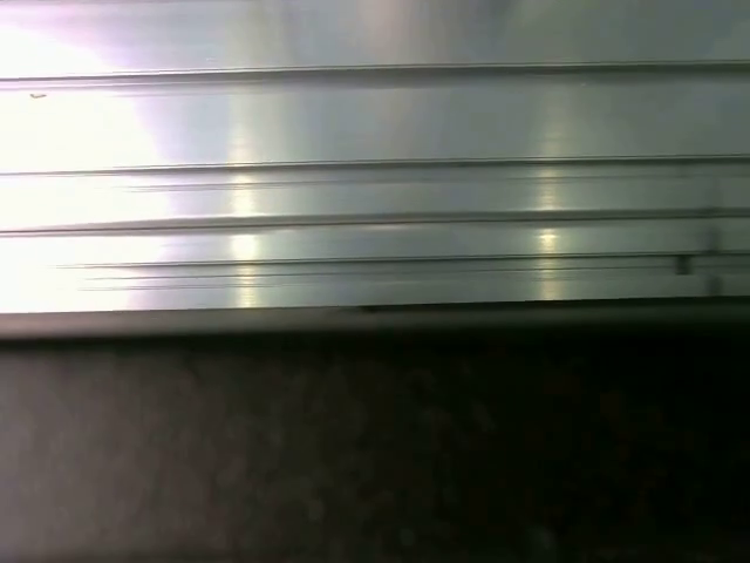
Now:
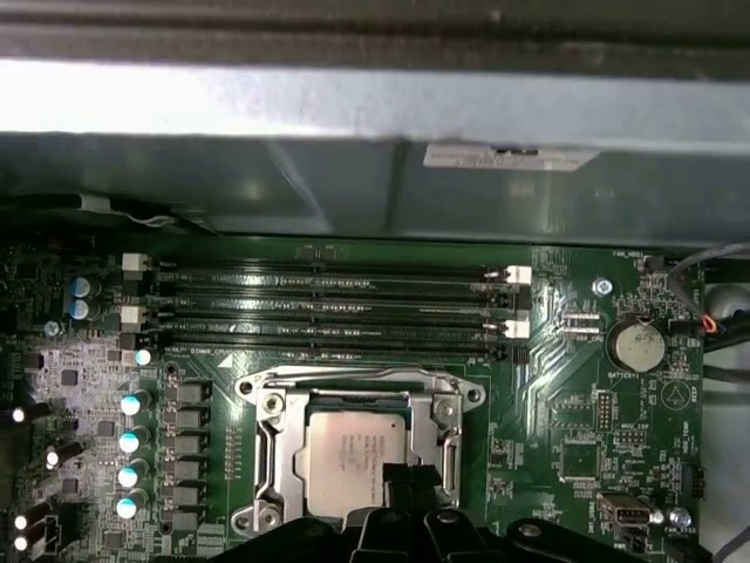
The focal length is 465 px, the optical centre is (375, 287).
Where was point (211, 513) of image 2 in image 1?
out of view
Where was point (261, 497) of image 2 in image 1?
out of view
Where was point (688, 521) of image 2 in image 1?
out of view
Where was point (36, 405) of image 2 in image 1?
out of view
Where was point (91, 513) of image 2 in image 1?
out of view
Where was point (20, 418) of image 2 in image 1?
out of view
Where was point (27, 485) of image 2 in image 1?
out of view
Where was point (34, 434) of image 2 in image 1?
out of view
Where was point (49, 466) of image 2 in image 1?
out of view
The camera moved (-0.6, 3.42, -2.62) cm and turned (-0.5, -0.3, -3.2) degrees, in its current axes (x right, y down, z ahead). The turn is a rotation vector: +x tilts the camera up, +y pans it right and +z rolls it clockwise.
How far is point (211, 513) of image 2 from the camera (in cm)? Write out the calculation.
Same point in image 1: out of view, so can't triangulate
Depth ≈ 19.1 cm
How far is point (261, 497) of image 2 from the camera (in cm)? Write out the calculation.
Same point in image 1: out of view, so can't triangulate
Depth ≈ 18.7 cm
